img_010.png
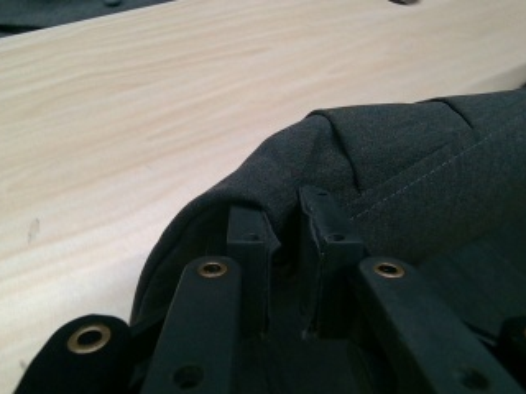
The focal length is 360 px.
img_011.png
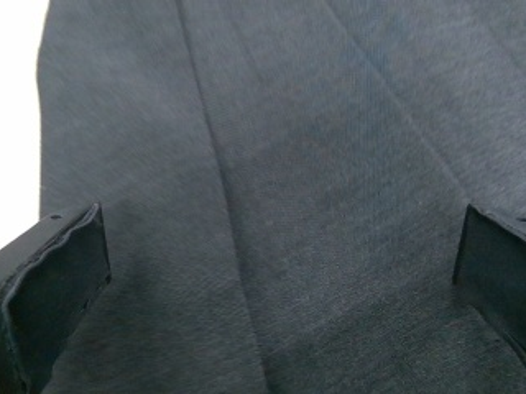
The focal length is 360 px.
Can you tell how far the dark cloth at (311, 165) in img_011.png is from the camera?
118 mm
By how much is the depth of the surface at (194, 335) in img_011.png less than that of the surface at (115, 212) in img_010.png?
139 mm
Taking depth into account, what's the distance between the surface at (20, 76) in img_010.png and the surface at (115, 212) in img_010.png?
170 mm
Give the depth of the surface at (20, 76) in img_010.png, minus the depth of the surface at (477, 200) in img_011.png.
190 mm
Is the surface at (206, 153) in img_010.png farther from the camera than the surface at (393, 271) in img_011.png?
Yes
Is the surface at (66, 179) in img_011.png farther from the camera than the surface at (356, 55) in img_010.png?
No
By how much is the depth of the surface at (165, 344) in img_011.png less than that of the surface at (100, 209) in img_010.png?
140 mm
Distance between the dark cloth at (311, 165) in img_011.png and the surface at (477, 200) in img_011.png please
49 mm
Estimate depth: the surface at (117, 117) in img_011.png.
129 mm
